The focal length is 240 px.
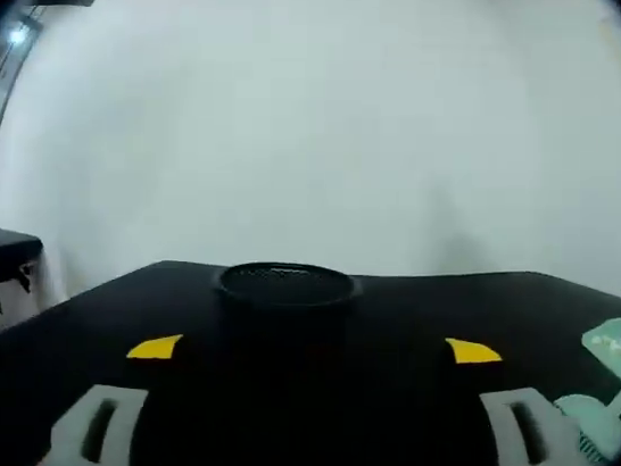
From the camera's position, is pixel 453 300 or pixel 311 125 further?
pixel 311 125

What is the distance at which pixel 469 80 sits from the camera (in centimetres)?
50.7

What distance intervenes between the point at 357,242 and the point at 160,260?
482 mm

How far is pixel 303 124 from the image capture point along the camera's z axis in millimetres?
498

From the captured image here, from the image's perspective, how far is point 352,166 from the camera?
1.710ft

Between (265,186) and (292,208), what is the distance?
0.251 ft

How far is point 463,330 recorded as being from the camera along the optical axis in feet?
0.835

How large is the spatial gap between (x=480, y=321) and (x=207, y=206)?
0.569m

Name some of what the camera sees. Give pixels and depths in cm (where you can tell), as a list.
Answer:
- black mesh cup (287,285)
- black tabletop (397,316): 31.6 cm

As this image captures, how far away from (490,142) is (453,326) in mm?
597

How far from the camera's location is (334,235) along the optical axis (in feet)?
1.771

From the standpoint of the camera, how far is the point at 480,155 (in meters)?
0.541

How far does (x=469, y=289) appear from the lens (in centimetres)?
43.5

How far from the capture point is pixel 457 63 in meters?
0.497

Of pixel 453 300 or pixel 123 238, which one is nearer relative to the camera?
pixel 453 300

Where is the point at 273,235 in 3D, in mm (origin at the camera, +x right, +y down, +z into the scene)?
(-82, 6, 528)

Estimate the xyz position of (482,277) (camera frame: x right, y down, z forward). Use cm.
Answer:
(47.2, 12.4, 52.9)
